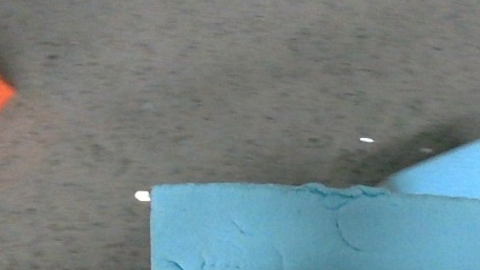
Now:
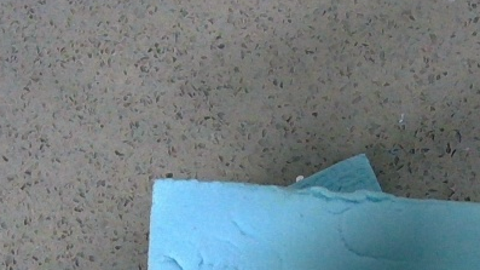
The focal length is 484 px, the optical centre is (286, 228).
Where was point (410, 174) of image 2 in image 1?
out of view
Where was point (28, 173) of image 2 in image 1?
[184, 131]
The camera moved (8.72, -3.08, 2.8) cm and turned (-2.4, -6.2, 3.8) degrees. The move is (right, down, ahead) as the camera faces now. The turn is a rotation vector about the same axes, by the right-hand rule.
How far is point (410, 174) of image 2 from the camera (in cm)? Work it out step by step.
In image 1: out of view, so can't triangulate
Estimated depth ≈ 19.4 cm
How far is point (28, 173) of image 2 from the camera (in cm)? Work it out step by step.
In image 1: (184, 131)
Lens distortion: small
Without the rotation = (184, 131) rotated by (2.4, 6.2, -3.8) degrees = (230, 117)
Disparity in x = 230 - 28 = 202 px
Pixels from centre = 230 - 286 = -56 px
Depth = (focal length * move right - pixels from centre * move ahead) / disparity = (484 * 8.72 - (-56) * 2.8) / 202 = (4220.48 - (-156.8)) / 202 = 4377.28 / 202 = 21.7 cm
